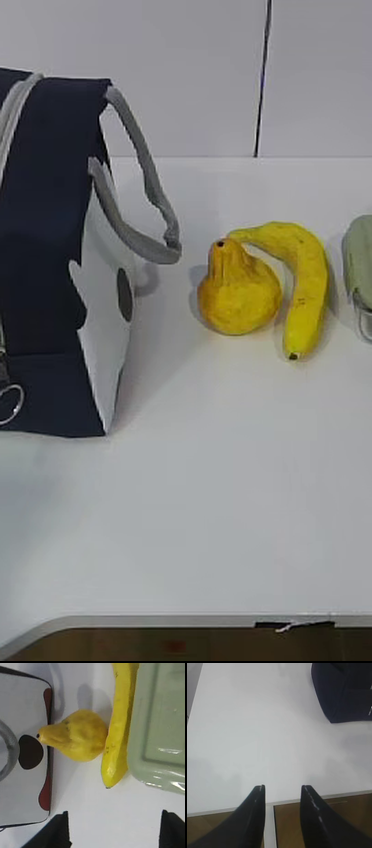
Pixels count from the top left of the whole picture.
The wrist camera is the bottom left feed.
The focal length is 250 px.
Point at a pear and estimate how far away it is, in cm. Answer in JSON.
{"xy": [76, 734], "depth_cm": 31.5}
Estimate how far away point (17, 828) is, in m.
0.520
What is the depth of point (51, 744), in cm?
31.8
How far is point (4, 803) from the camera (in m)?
0.384
